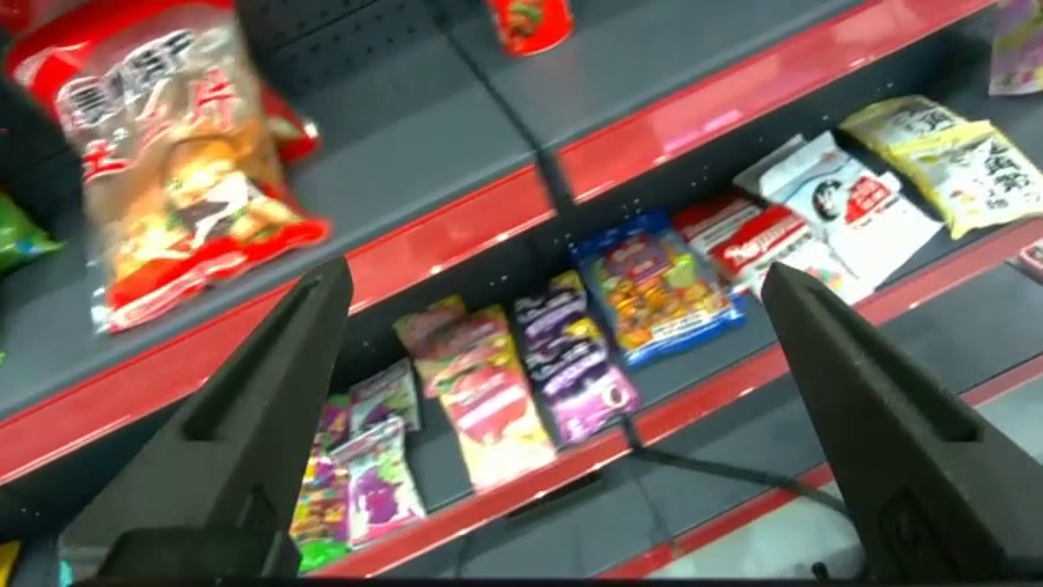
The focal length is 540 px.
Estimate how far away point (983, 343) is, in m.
1.010
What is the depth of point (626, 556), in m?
0.957
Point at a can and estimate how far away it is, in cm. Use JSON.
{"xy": [548, 30], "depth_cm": 47.1}
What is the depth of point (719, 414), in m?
1.056
